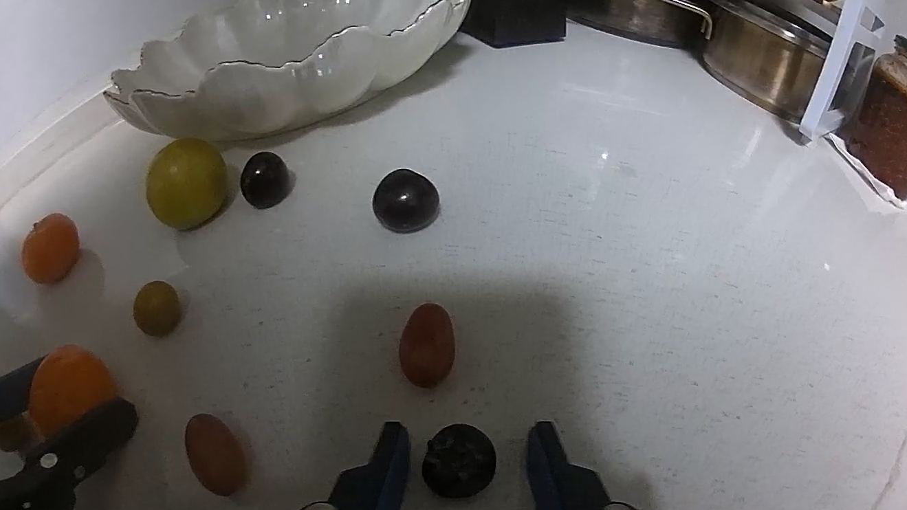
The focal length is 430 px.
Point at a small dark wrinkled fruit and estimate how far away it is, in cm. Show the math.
Location: (459, 462)
Edges: (426, 452), (494, 471)
Apparent size = sqrt((494 - 426)^2 + (471 - 452)^2) = 71 px
Actual size: about 2.0 cm
Distance from the camera = focal length * actual size / apparent size = 430 * 2.0 / 71 = 12.1 cm
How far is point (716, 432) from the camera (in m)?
0.13
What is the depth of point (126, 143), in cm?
26.5
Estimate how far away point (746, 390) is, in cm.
13.7
